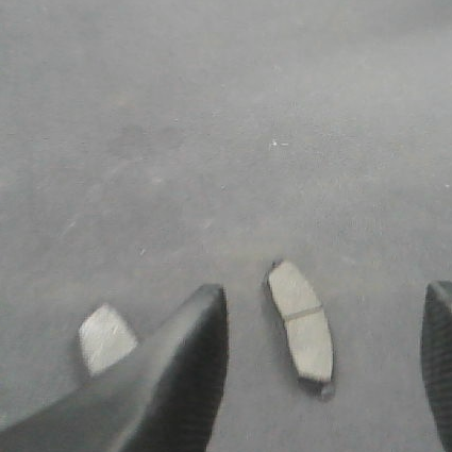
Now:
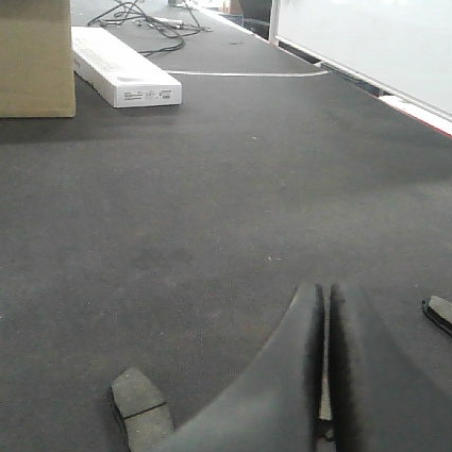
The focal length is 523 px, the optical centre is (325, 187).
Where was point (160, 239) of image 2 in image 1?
[144, 111]
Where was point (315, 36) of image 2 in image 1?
out of view
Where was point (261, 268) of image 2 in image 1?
[263, 158]
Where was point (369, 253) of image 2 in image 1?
[396, 135]
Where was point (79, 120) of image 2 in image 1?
out of view
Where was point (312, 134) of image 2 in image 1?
out of view
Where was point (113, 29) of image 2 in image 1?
out of view
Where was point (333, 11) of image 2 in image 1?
out of view
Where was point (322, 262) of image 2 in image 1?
[338, 149]
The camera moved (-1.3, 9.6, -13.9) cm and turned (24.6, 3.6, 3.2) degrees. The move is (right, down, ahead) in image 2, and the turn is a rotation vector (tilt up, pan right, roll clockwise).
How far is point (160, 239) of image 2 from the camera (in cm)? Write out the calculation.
Match in image 1: (144, 111)
Lens distortion: small
Corrected for the turn = (144, 111) rotated by (-24.6, -3.6, -3.2) degrees = (101, 353)
Parallax in y = 353 - 239 = 114 px
Pixels from centre = 353 - 187 = 166 px
Depth = (focal length · move down - pixels from centre · move ahead) / parallax = (523 · 9.6 - 166 · (-13.9)) / 114 = (5020.8 - (-2307.4)) / 114 = 7328.2 / 114 = 64.3 cm
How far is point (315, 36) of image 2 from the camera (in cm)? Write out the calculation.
Match in image 1: out of view, so can't triangulate
Depth by eye ≈ 175.8 cm
